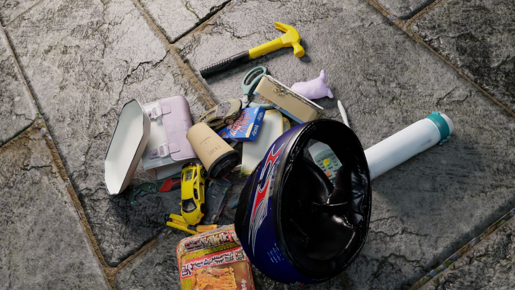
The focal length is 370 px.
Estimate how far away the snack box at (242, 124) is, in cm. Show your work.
Endpoints: (227, 141), (263, 108)
True size: about 12.3 cm
Size in the image = sqrt((263 - 227)^2 + (141 - 108)^2) = 49 px
Distance = focal length * true size / size in the image = 370 * 12.3 / 49 = 92.9 cm
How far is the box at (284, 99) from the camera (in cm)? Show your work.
Endpoints: (259, 82), (318, 118)
True size: about 17.2 cm
Size in the image = sqrt((318 - 259)^2 + (118 - 82)^2) = 69 px
Distance = focal length * true size / size in the image = 370 * 17.2 / 69 = 92.2 cm
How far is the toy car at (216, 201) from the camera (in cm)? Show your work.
Endpoints: (221, 178), (210, 224)
True size: about 11.7 cm
Size in the image = sqrt((221 - 210)^2 + (224 - 178)^2) = 47 px
Distance = focal length * true size / size in the image = 370 * 11.7 / 47 = 92.1 cm
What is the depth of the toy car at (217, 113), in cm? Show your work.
Endpoints: (198, 122), (237, 98)
True size: about 11.8 cm
Size in the image = sqrt((237 - 198)^2 + (122 - 98)^2) = 46 px
Distance = focal length * true size / size in the image = 370 * 11.8 / 46 = 94.9 cm
